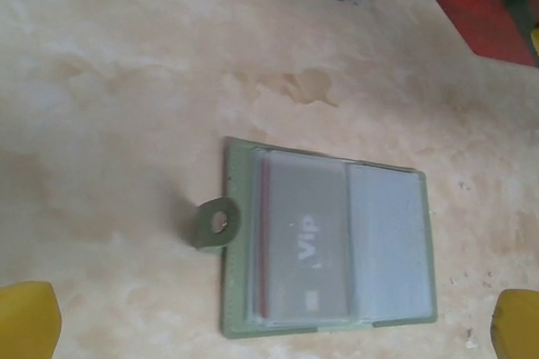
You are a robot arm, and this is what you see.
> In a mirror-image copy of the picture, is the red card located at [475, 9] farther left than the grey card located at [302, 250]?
yes
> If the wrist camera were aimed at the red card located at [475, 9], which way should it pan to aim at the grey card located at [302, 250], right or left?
left
